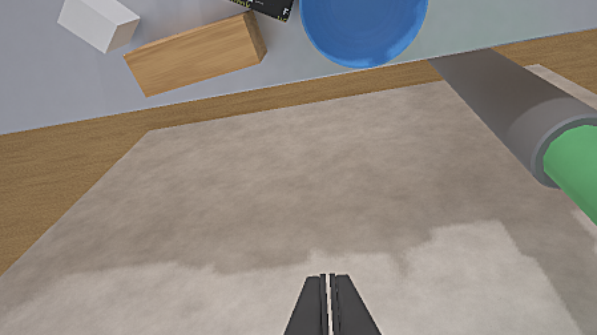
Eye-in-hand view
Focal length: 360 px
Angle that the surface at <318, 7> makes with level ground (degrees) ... 42
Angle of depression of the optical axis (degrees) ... 60
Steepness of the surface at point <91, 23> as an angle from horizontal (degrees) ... 0
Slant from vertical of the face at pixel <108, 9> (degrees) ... 1
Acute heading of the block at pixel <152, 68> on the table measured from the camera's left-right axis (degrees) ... 18
